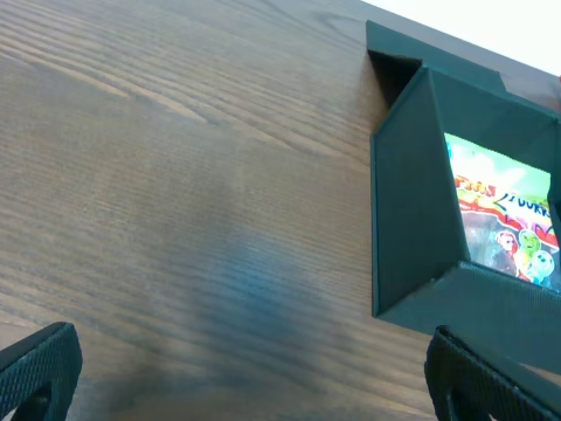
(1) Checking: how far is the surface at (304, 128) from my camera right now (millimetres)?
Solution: 334
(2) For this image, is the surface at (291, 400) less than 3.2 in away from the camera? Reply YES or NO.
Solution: NO
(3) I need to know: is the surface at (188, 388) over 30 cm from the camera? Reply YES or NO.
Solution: NO
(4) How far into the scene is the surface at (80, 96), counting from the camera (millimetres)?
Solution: 268
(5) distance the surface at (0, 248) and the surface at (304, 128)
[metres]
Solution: 0.241
